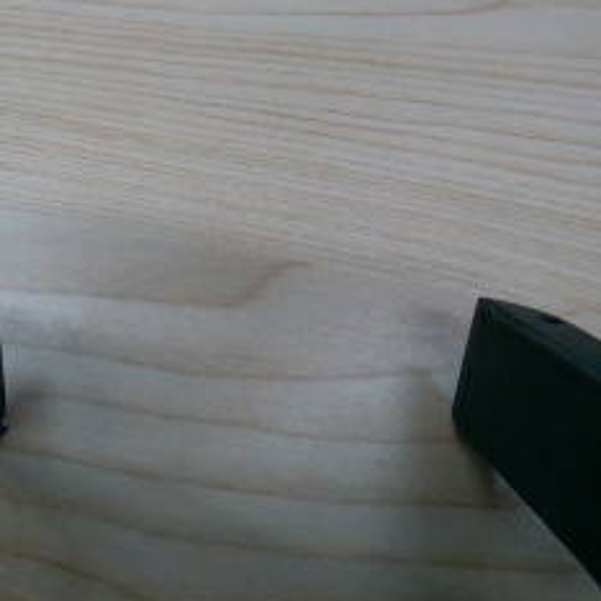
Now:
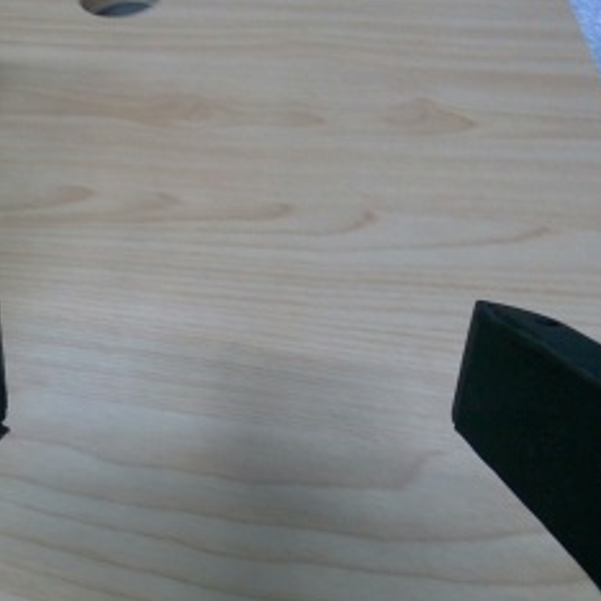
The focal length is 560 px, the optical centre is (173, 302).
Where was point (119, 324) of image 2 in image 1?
out of view
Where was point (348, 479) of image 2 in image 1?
[165, 290]
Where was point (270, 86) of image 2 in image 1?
out of view
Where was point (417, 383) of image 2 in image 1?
[292, 176]
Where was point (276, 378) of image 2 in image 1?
[93, 161]
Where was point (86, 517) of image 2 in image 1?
out of view
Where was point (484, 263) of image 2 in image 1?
[415, 38]
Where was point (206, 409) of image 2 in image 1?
out of view
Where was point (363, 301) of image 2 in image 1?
[239, 74]
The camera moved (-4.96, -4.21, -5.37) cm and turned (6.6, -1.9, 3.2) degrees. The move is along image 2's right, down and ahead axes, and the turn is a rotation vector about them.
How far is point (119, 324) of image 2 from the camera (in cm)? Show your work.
In image 1: out of view, so can't triangulate
Depth by eye ~ 20.3 cm
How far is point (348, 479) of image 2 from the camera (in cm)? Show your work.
In image 1: (165, 290)
Lens distortion: small
Without the rotation = (165, 290) rotated by (-6.6, 1.9, -3.2) degrees = (185, 355)
Shift in x = 185 - 348 = -163 px
Pixels from centre = 185 - 173 = 12 px
Depth = (focal length * move right - pixels from centre * move ahead) / shift = (560 * (-4.96) - 12 * (-5.37)) / (-163) = (-2777.6 - (-64.44)) / (-163) = -2713.16 / (-163) = 16.6 cm
